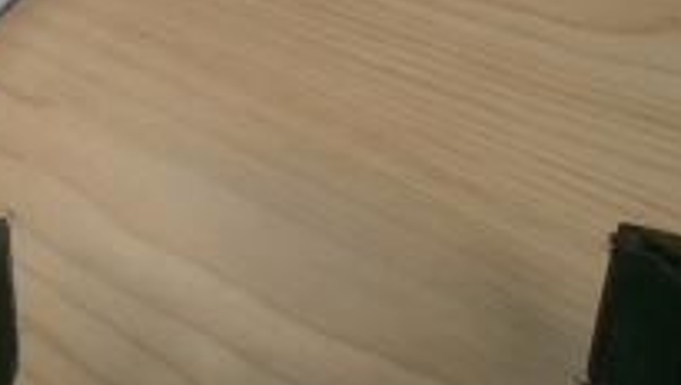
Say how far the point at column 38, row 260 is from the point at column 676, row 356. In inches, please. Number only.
4.5
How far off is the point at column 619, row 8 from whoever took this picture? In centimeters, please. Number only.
19.2
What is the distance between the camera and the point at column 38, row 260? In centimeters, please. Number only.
14.3
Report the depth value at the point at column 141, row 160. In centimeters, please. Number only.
15.9
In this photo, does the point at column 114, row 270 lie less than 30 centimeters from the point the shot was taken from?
yes
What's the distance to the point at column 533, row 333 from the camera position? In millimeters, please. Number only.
142
